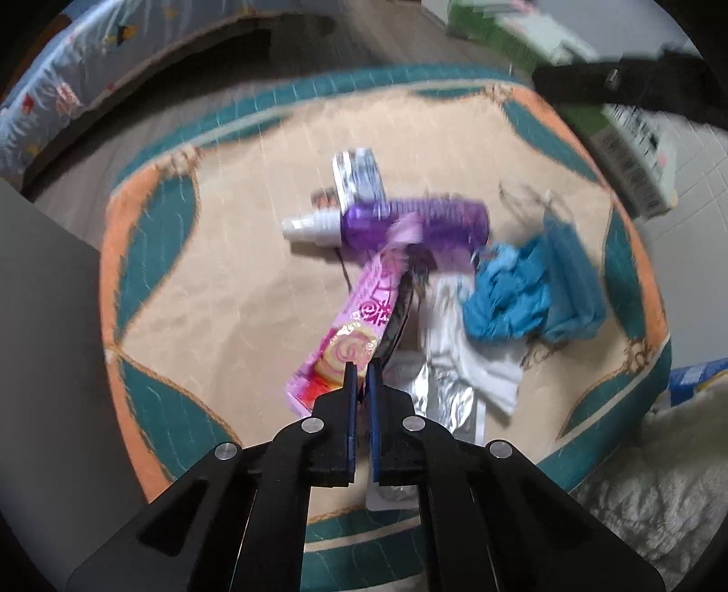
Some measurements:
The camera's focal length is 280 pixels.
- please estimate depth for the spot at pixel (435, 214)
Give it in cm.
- 15.4 cm
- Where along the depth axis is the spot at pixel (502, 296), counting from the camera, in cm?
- 13.4 cm
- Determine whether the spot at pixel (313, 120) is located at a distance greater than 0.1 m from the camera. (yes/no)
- Yes
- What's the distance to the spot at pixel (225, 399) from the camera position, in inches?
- 5.9 in
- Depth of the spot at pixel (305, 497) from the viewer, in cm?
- 5.6 cm
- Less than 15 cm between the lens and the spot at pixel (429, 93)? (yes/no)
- No
